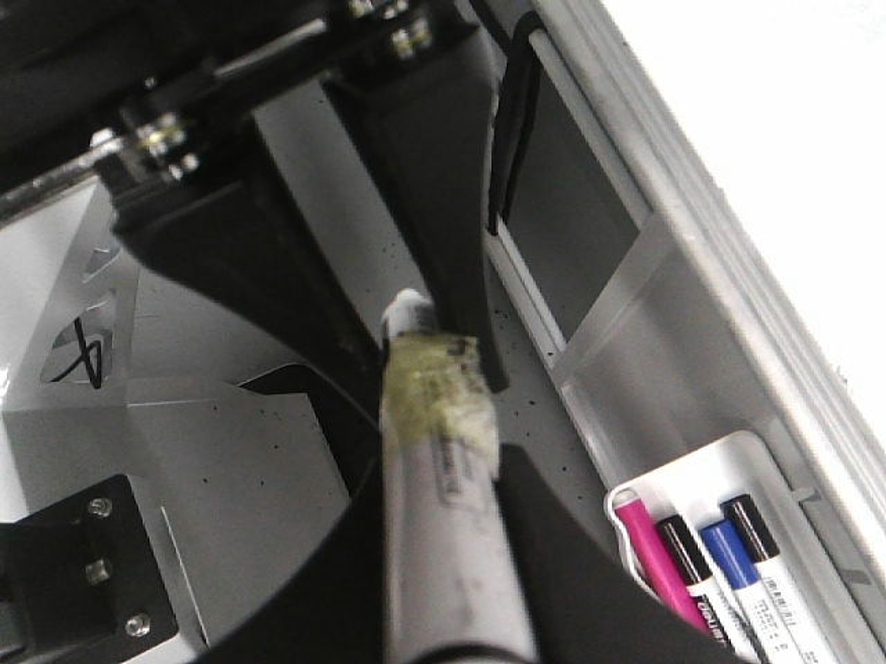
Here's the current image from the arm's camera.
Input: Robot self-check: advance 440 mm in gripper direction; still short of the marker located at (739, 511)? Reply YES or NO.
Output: NO
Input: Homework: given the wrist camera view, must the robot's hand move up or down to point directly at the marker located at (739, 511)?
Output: down
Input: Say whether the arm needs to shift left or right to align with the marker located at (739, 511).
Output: right
